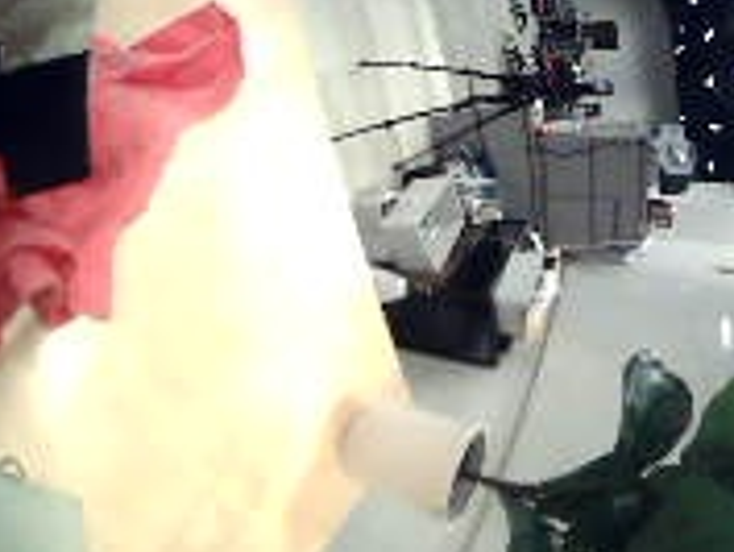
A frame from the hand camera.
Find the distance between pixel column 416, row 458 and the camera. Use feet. 1.4
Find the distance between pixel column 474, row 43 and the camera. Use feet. 8.9
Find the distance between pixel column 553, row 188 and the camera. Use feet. 5.5
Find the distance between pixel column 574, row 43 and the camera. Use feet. 15.0
